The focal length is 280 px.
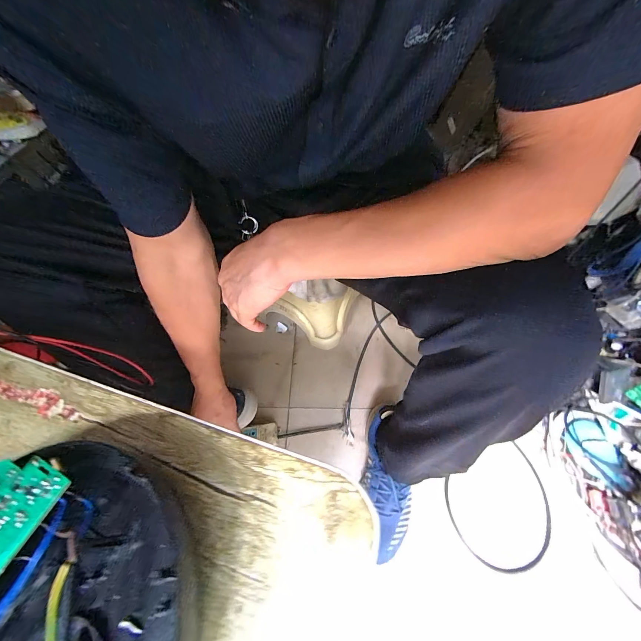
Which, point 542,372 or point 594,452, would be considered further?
point 594,452

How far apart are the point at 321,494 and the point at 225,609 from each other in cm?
9.0

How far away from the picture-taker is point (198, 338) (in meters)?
0.420

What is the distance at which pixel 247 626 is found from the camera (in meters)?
0.181

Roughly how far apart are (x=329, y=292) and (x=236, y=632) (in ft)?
1.670

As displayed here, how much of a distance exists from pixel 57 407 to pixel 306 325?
51.7 centimetres

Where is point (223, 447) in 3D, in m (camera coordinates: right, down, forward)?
(-0.081, 0.105, 0.233)

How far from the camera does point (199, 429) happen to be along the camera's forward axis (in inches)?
9.48

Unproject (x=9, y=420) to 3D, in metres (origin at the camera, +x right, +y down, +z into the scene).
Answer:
(-0.282, 0.091, 0.254)

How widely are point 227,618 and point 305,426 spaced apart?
505 millimetres

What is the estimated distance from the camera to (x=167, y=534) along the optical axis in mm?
195

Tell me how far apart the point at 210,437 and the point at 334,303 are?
1.632 feet

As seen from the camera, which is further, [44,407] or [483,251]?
[44,407]

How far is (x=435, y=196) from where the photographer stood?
224mm

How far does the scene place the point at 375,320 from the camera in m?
0.810

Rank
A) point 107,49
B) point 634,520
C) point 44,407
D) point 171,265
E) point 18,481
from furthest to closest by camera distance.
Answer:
point 634,520 → point 171,265 → point 44,407 → point 107,49 → point 18,481

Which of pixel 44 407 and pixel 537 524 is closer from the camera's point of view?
pixel 44 407

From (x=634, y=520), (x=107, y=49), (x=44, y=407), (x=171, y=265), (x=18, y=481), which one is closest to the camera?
(x=18, y=481)

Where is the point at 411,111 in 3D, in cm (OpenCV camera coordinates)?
(7.3, -17.0, 22.8)

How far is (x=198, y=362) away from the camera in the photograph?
443 mm

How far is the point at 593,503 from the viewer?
22.24 inches

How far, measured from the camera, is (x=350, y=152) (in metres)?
0.264

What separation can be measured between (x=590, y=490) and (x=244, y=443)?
2.455 feet
